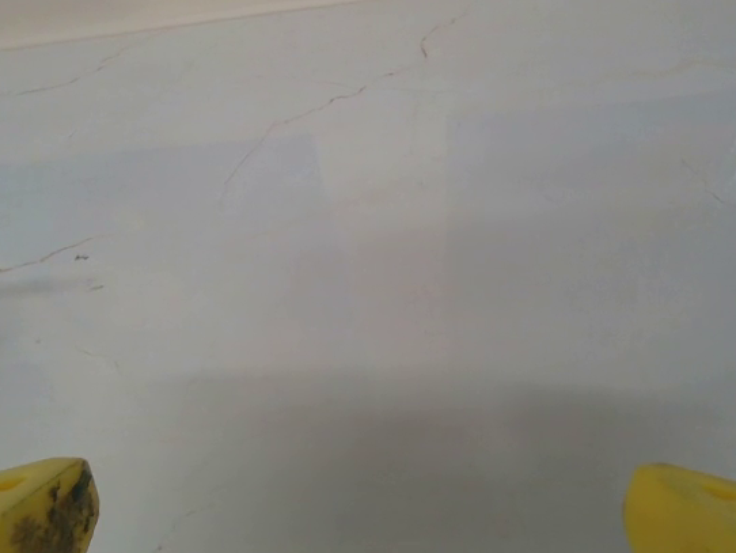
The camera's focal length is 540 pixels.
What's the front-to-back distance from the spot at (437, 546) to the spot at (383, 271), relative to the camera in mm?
Approximately 66 millimetres.

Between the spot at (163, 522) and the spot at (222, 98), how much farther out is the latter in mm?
Approximately 152 millimetres.

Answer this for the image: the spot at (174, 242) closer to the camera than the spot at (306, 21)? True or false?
True.

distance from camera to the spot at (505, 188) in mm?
Approximately 229 millimetres.

